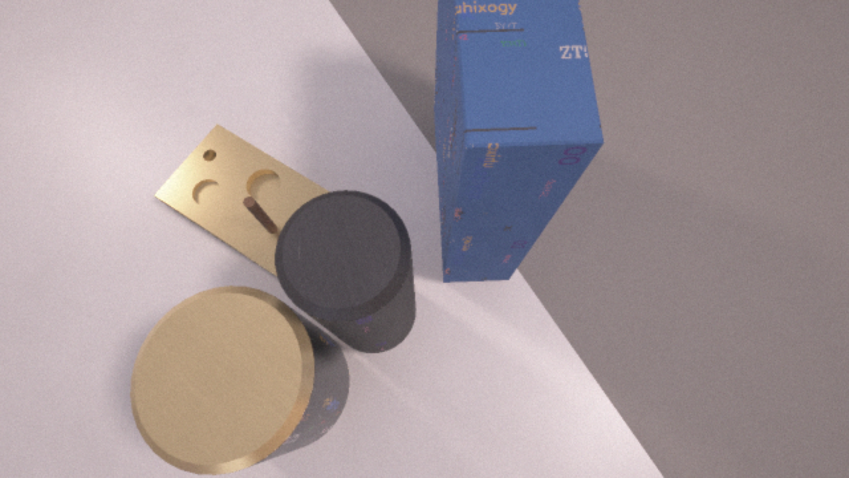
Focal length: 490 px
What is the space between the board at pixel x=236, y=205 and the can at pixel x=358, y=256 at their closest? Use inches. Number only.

1

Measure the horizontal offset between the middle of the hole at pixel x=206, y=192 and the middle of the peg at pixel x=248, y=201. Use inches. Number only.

2

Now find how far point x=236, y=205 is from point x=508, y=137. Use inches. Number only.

9

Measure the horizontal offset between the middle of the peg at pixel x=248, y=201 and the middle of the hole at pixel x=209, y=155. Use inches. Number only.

3

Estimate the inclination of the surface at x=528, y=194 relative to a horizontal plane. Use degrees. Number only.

90

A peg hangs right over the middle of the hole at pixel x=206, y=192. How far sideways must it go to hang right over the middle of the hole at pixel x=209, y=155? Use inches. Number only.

1

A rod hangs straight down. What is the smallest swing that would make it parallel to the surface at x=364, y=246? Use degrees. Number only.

90

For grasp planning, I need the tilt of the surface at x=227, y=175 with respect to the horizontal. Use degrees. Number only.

0

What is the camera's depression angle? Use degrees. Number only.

72

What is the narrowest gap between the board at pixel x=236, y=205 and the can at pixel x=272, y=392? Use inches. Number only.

1

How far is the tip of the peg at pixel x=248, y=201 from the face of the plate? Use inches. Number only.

2

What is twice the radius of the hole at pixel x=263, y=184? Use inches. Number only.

1

